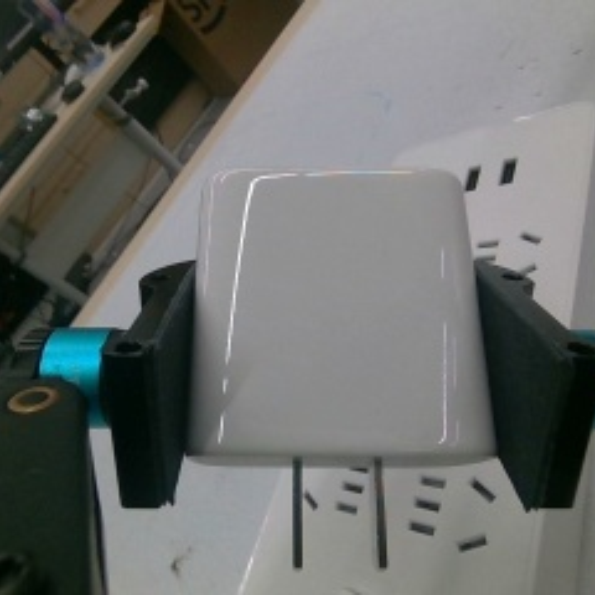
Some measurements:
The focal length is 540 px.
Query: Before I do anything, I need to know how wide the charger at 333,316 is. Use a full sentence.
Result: The breadth of the charger at 333,316 is about 0.041 m.
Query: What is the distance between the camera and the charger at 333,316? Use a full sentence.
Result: The charger at 333,316 lies at roughly 0.078 m from the camera.
